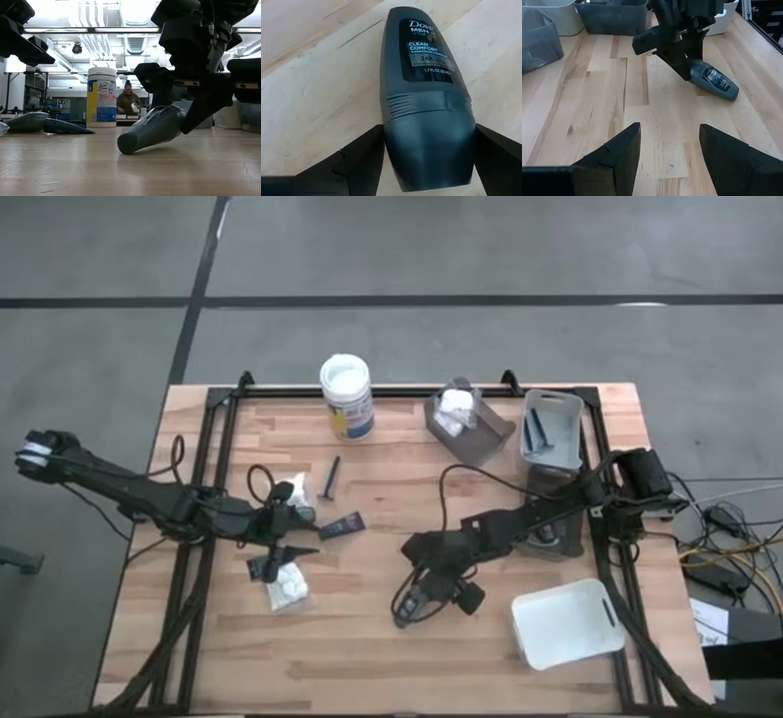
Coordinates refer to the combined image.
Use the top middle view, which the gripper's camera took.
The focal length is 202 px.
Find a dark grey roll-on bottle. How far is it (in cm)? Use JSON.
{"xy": [428, 96], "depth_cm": 8.8}
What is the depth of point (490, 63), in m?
0.151
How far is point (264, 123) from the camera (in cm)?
11.3
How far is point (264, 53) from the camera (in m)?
0.123
